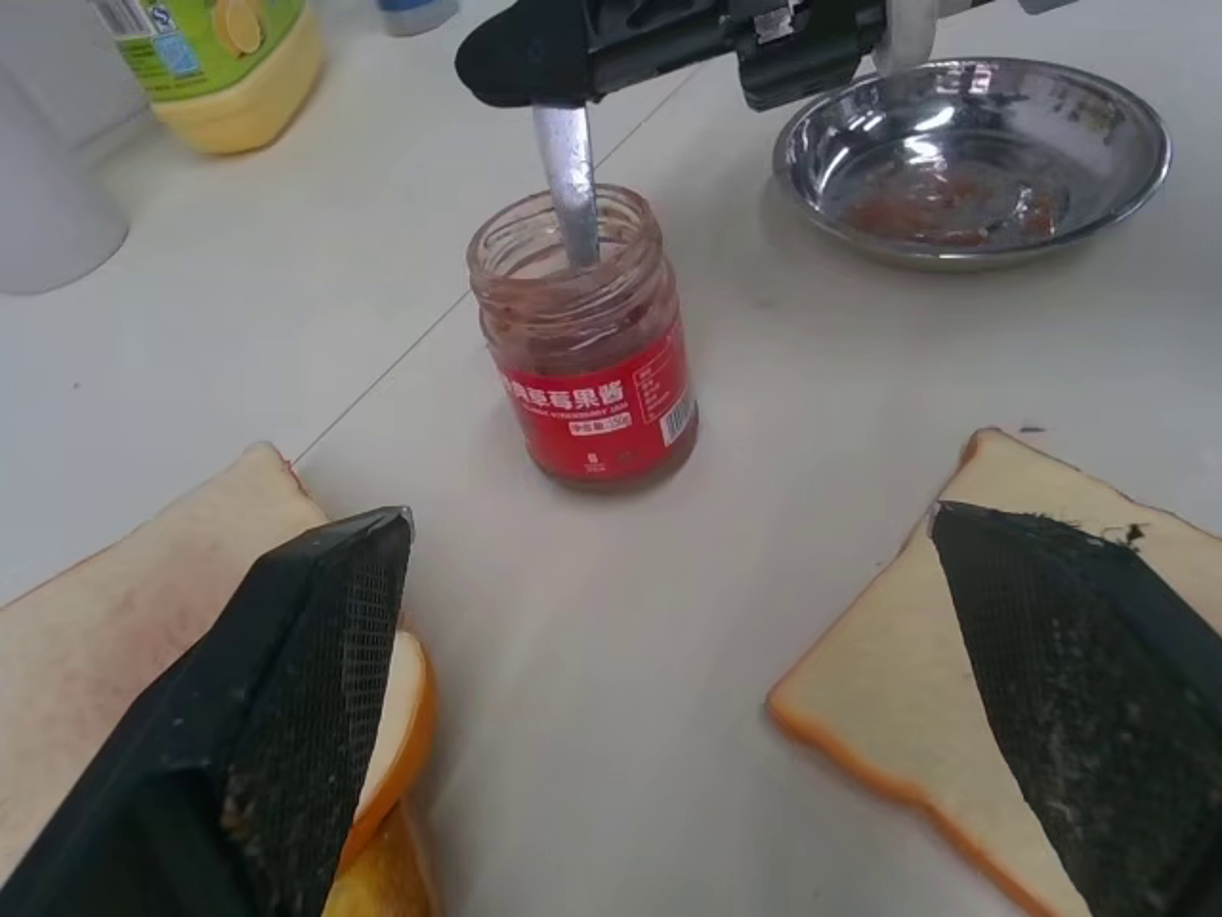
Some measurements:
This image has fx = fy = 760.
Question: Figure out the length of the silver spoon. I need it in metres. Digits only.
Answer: 0.040

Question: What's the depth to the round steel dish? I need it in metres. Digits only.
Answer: 0.319

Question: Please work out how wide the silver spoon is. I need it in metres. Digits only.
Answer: 0.012

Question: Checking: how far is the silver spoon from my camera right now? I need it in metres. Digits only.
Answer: 0.198

